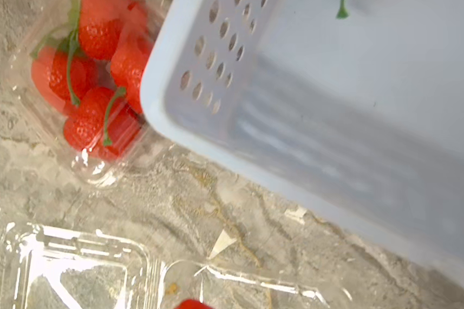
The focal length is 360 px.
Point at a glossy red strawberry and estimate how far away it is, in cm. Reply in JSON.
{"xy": [110, 12], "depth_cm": 20.6}
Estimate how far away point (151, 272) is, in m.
0.233
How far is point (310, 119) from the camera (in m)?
0.211
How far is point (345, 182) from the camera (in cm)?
20.4
